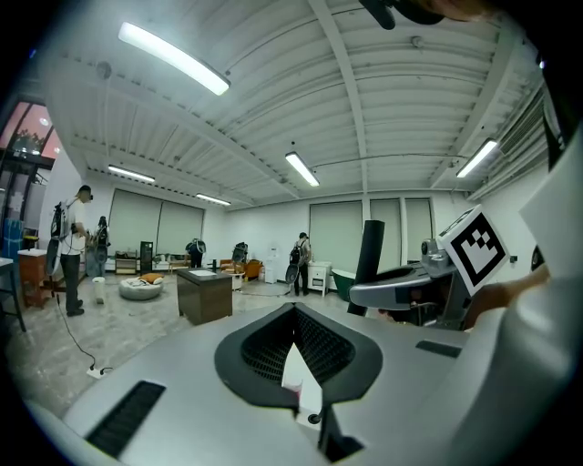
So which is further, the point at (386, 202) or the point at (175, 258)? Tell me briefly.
Farther: the point at (175, 258)

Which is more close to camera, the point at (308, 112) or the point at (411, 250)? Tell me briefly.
the point at (308, 112)

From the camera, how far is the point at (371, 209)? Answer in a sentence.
Its depth is about 345 cm.

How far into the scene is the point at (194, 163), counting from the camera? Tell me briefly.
About 258 cm from the camera.

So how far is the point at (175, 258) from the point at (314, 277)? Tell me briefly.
~495 cm

